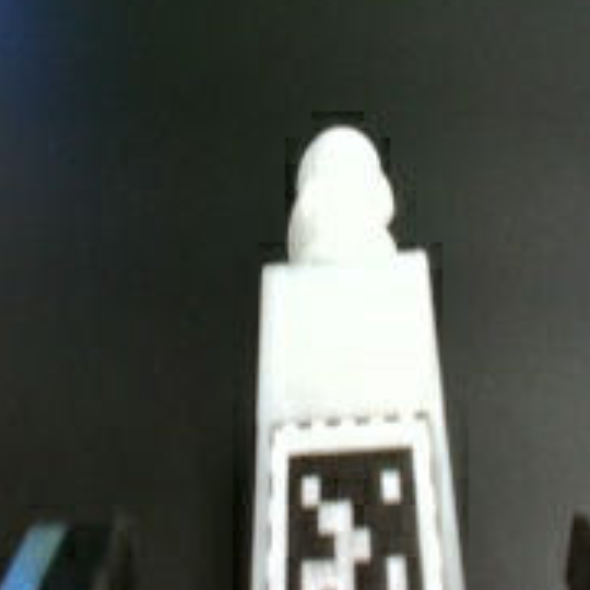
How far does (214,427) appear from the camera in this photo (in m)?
0.121

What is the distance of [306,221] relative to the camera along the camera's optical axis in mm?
106

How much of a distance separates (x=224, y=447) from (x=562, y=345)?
0.260ft

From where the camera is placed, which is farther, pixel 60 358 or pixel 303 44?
pixel 303 44

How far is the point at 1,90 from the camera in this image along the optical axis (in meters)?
0.173

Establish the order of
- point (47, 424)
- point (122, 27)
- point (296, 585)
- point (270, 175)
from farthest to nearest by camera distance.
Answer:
1. point (122, 27)
2. point (270, 175)
3. point (47, 424)
4. point (296, 585)

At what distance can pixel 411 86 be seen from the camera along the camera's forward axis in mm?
154

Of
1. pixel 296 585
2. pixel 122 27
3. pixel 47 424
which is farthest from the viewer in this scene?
pixel 122 27

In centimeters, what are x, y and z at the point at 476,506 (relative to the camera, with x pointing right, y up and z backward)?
(3.8, -2.5, -10.8)

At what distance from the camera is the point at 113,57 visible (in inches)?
6.83

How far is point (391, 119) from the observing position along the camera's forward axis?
15.0 cm

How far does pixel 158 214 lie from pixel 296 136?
4.1 cm

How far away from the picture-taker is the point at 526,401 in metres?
0.115

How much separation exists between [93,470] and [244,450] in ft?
0.113

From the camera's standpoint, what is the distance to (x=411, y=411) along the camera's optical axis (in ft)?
0.270

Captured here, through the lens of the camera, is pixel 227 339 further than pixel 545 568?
Yes

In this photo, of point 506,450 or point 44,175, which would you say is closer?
point 506,450

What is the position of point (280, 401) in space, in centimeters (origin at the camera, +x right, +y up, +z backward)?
(-0.2, -1.0, -8.6)

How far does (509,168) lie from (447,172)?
17mm

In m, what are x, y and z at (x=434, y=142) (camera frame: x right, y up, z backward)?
(0.040, 0.024, -0.145)

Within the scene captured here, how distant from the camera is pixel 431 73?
0.510 feet

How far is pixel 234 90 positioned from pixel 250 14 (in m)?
0.021

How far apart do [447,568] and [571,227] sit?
0.267ft
